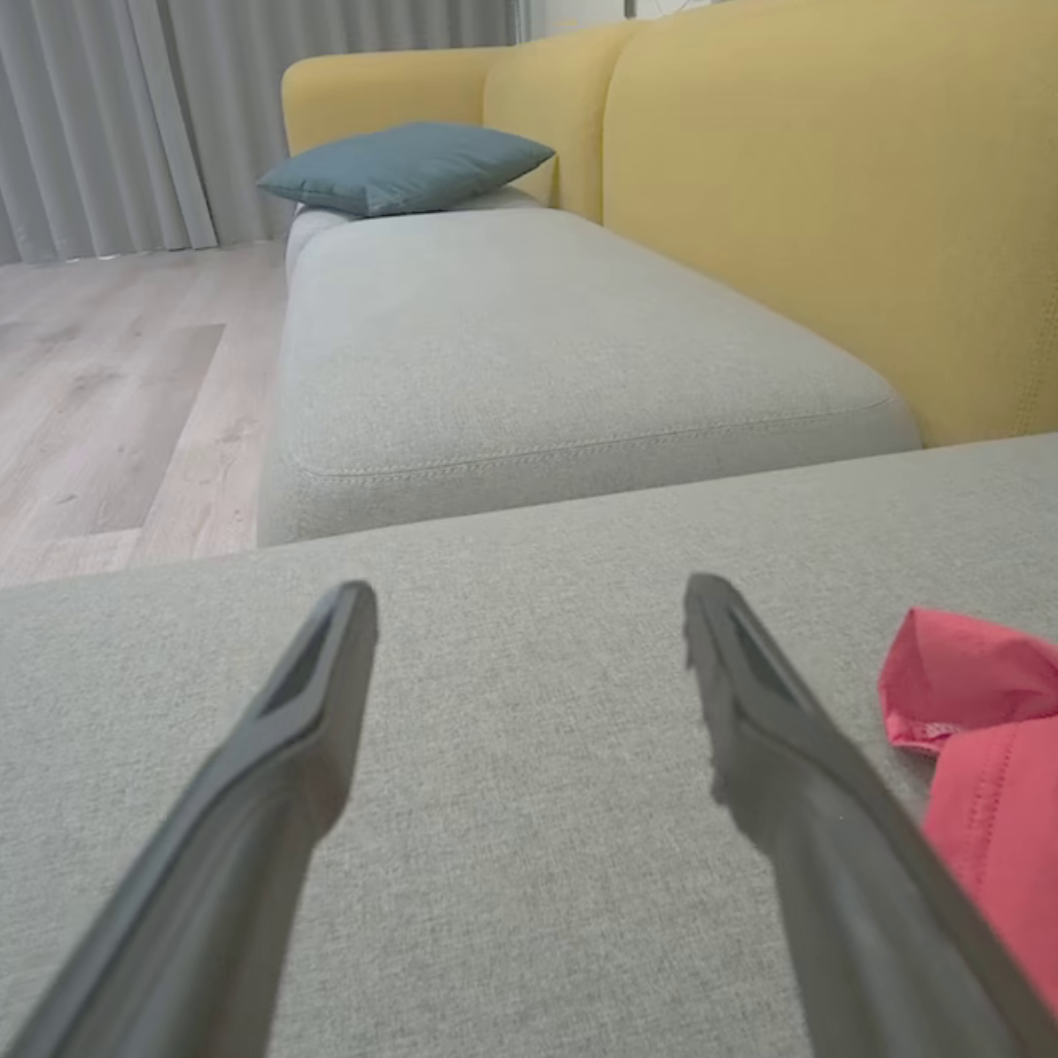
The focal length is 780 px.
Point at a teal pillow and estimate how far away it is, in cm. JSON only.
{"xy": [407, 169], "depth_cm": 154.4}
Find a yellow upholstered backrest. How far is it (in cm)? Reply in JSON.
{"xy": [1007, 153], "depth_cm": 58.9}
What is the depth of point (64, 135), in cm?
306.5
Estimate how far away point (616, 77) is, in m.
1.403
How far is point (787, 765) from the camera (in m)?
0.077
